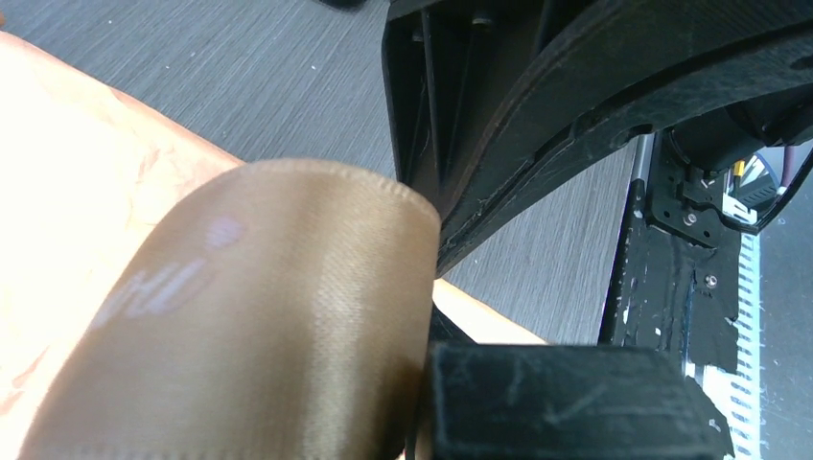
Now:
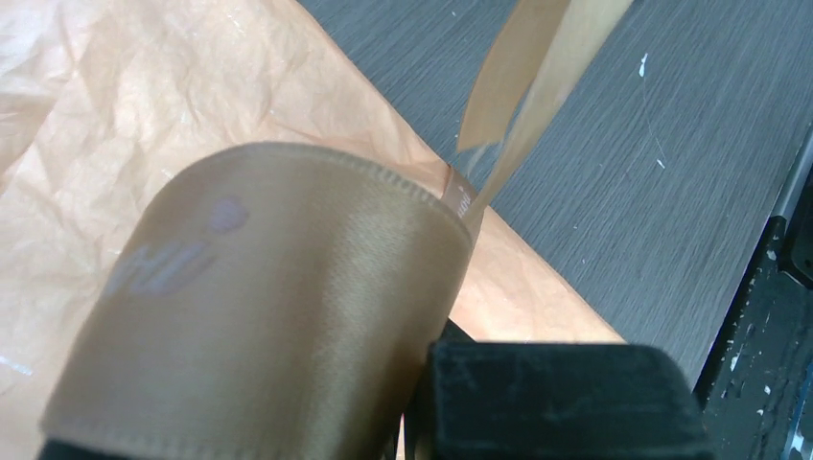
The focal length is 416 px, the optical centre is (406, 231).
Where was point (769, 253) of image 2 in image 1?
[636, 213]
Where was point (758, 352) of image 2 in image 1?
[644, 300]
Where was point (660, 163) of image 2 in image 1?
hidden
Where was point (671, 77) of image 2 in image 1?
hidden
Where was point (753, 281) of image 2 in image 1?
[627, 240]
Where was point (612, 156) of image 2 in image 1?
hidden
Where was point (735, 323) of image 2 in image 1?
[620, 281]
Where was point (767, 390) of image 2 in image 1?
[658, 331]
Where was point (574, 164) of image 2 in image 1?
hidden
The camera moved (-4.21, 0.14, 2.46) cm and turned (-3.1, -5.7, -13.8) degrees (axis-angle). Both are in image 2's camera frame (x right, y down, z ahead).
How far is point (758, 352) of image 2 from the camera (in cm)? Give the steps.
Match in image 1: (644, 300)
Lens distortion: small
Without the rotation = (644, 300) rotated by (3.1, 5.7, 13.8) degrees = (676, 343)
Parallax in x = 676 − 758 = -82 px
Pixels from centre = 676 − 406 = 270 px
Depth = (focal length × move right − pixels from centre × move ahead) ÷ parallax = (416 × (-4.21) − 270 × 2.46) ÷ (-82) = (-1751.36 − 664.2) ÷ (-82) = -2415.56 ÷ (-82) = 29.5 cm
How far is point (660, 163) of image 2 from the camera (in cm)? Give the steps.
Match in image 1: hidden, so can't triangulate
Estimated depth ≈ 31.6 cm
